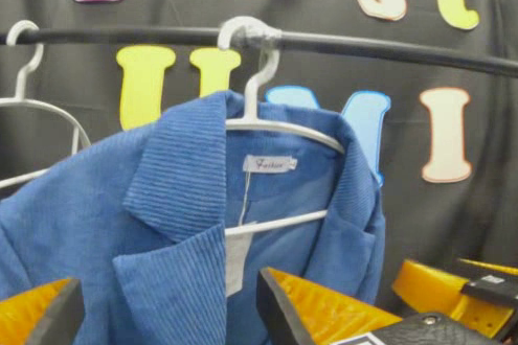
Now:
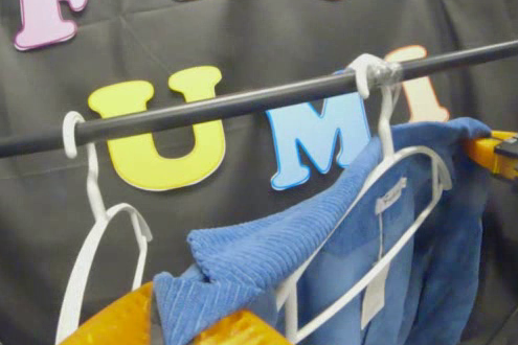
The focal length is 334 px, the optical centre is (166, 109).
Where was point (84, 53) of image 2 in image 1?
[127, 15]
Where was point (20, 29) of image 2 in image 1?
out of view
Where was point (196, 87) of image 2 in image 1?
[213, 66]
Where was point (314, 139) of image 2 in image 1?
hidden
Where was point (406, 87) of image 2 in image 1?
[434, 120]
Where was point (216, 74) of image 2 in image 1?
[236, 59]
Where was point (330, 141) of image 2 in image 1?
hidden
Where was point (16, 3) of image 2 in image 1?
out of view
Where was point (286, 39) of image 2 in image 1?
hidden
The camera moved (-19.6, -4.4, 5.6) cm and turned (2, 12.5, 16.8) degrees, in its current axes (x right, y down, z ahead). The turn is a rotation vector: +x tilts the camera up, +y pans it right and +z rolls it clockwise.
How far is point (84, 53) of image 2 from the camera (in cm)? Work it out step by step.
In image 1: (127, 15)
Lens distortion: too large to triangulate
Depth ~ 90.1 cm
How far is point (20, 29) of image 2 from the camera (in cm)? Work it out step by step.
In image 1: out of view, so can't triangulate
Depth ~ 89.2 cm
